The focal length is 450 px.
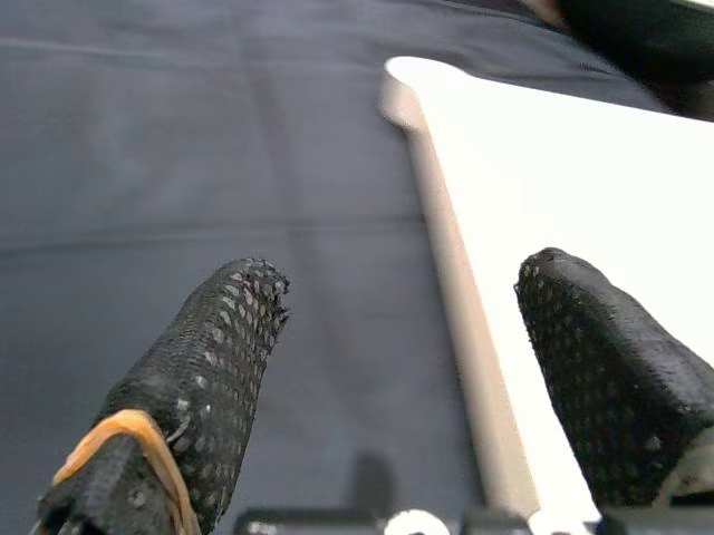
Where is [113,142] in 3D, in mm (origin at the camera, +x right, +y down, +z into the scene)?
(-152, -74, 283)

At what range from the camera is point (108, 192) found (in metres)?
0.252

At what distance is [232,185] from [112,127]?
0.092m

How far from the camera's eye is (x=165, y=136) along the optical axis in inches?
11.78

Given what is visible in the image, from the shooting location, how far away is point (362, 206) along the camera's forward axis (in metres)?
0.285

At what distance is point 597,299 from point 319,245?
0.628 feet

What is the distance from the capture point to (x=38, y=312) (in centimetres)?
19.3

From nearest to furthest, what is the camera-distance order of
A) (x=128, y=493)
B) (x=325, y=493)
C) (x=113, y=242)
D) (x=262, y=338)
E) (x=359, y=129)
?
(x=128, y=493), (x=262, y=338), (x=325, y=493), (x=113, y=242), (x=359, y=129)

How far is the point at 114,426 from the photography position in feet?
0.185

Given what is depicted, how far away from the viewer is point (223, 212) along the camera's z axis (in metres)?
0.260

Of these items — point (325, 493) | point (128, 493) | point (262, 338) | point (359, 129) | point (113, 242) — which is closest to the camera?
point (128, 493)

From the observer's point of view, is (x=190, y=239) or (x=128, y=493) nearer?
(x=128, y=493)

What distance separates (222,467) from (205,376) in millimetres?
15

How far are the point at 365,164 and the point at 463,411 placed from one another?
0.184 meters

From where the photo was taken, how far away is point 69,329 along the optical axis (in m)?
0.190

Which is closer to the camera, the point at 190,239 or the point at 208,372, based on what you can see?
the point at 208,372

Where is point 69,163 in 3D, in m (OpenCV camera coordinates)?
(-0.165, -0.056, 0.261)

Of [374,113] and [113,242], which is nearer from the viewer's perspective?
[113,242]

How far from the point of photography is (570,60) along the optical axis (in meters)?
0.547

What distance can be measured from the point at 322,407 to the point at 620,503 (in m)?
0.136

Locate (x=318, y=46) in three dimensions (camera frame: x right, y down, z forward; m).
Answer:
(-0.038, -0.214, 0.454)

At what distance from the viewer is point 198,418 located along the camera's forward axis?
62 mm

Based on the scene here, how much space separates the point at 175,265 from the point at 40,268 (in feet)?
0.189
